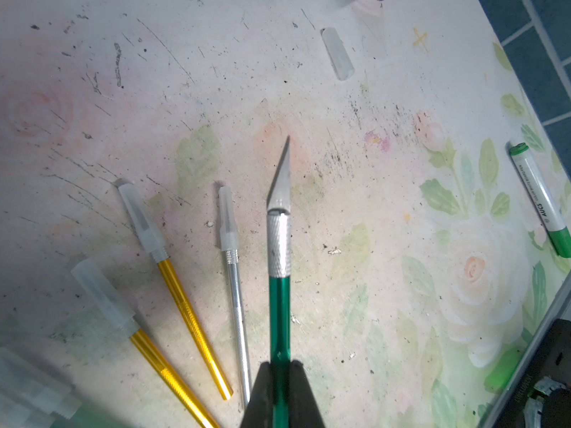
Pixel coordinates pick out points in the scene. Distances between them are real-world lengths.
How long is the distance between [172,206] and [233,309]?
0.075 meters

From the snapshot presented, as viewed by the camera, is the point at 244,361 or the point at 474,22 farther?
the point at 474,22

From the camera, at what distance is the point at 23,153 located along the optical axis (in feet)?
0.432

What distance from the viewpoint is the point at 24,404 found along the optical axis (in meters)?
0.116

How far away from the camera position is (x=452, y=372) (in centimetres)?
21.4

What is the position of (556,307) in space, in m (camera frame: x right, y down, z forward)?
(0.308, 0.099, 0.273)

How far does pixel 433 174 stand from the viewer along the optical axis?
9.21 inches

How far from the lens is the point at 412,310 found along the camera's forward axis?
0.208m

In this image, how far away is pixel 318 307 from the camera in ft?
0.586

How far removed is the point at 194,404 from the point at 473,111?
0.352 metres

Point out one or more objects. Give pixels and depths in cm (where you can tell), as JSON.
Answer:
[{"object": "blade", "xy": [281, 177]}, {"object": "green-handled carving knife", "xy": [279, 296]}, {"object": "silver knife", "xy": [236, 296], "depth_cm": 15.9}, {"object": "worktop", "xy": [56, 93], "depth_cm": 14.1}]

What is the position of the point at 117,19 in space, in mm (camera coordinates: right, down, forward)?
(-106, -115, 157)

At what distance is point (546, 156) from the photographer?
29.8 centimetres

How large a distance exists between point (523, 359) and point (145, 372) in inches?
13.84

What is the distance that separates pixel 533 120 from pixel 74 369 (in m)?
0.482

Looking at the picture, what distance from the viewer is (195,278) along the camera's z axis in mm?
153

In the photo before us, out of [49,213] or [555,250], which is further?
[555,250]

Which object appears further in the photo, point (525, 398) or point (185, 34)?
point (525, 398)
